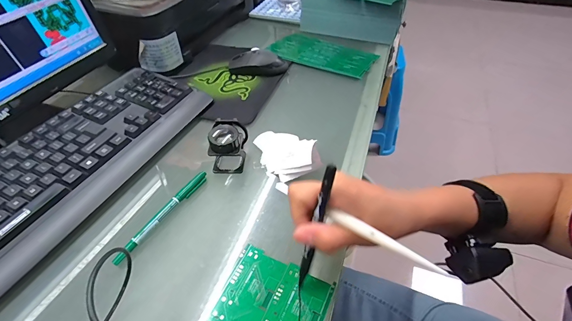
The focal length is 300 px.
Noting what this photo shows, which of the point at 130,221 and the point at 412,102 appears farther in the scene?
the point at 412,102

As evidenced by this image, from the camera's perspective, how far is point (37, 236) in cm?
32.0

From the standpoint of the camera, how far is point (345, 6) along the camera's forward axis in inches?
25.73

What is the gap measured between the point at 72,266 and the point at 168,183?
130 millimetres

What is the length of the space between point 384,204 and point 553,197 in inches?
8.71

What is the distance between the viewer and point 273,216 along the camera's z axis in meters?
0.345

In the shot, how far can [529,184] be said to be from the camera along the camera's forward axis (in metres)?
0.333

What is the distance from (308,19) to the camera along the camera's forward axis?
2.313ft

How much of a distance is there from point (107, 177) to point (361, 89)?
1.468 feet

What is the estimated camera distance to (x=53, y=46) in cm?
42.3

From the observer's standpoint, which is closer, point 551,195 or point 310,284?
point 310,284

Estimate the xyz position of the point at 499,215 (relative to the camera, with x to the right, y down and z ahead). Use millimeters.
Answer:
(215, 55, 299)

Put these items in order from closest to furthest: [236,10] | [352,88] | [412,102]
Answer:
[352,88], [236,10], [412,102]

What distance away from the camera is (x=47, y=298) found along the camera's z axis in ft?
0.940

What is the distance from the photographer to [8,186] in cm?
34.1

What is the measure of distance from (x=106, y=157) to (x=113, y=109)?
0.312 feet

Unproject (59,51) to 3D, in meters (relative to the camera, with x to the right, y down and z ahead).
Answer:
(-0.328, -0.158, 0.431)

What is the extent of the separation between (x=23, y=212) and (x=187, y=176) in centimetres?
17.2

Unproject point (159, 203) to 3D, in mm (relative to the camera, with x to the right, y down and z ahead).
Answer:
(-156, 53, 366)

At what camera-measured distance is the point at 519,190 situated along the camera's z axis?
336 mm

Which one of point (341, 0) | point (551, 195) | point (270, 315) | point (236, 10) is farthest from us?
point (236, 10)

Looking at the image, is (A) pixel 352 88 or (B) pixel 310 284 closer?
(B) pixel 310 284

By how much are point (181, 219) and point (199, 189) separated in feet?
0.147
